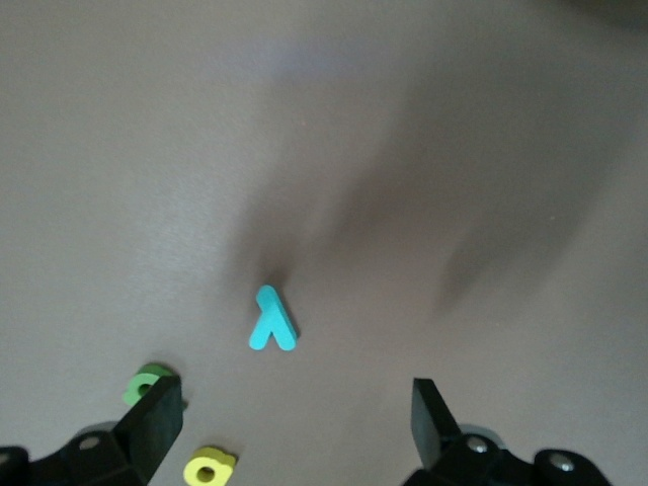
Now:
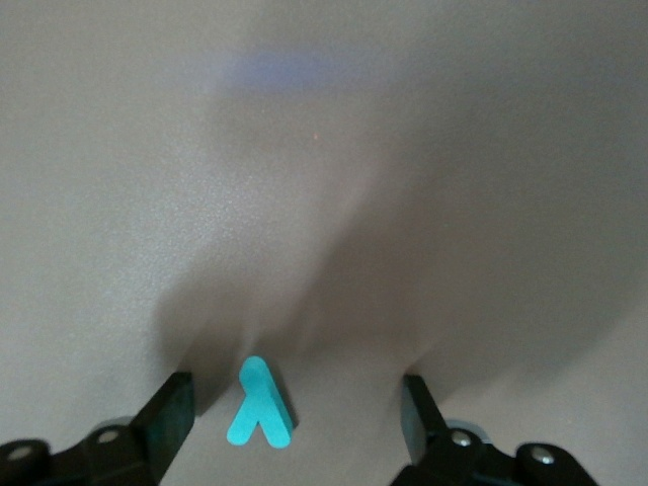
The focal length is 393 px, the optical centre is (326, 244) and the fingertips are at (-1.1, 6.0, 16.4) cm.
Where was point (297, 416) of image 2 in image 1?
[299, 329]
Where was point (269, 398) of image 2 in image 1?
[279, 315]
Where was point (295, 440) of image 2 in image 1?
[299, 346]
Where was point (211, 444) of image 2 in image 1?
[237, 349]
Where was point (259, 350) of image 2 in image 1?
[270, 281]
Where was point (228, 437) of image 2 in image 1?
[249, 344]
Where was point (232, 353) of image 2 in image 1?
[250, 283]
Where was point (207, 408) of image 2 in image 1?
[232, 322]
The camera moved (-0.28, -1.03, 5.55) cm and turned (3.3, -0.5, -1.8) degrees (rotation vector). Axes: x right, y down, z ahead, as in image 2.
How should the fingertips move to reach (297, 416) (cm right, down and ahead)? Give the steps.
Match in image 1: (299, 329)
Lens distortion: small
Without the rotation = (299, 329) rotated by (-3.3, 0.5, 1.8) degrees = (299, 352)
Disparity in y = 352 − 416 = -64 px
Pixels from centre = 352 − 244 = 108 px
Depth = (focal length × move down − pixels from centre × move ahead) ÷ disparity = (393 × (-1.03) − 108 × 5.55) ÷ (-64) = (-404.79 − 599.4) ÷ (-64) = -1004.19 ÷ (-64) = 15.7 cm
Right of the camera = (x − centre x) × depth ÷ focal length = (297 − 326) × 15.7 ÷ 393 = -1.2 cm
Down from the camera = (y − centre y) × depth ÷ focal length = (416 − 244) × 15.7 ÷ 393 = 6.9 cm
Offset = (right, down, depth) − fingertips = (-1.2, 6.9, 15.7) − (-1.1, 6.0, 16.4) = (-0.1, 0.9, -0.7) cm
Between the fingers? yes
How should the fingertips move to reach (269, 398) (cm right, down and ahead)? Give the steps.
Match in image 1: (279, 315)
Lens distortion: small
Without the rotation = (279, 315) rotated by (-3.3, 0.5, 1.8) degrees = (279, 337)
Disparity in y = 337 − 398 = -61 px
Pixels from centre = 337 − 244 = 93 px
Depth = (focal length × move down − pixels from centre × move ahead) ÷ disparity = (393 × (-1.03) − 93 × 5.55) ÷ (-61) = (-404.79 − 516.15) ÷ (-61) = -920.94 ÷ (-61) = 15.1 cm
Right of the camera = (x − centre x) × depth ÷ focal length = (269 − 326) × 15.1 ÷ 393 = -2.2 cm
Down from the camera = (y − centre y) × depth ÷ focal length = (398 − 244) × 15.1 ÷ 393 = 5.9 cm
Offset = (right, down, depth) − fingertips = (-2.2, 5.9, 15.1) − (-1.1, 6.0, 16.4) = (-1.1, -0.1, -1.3) cm
Between the fingers? yes
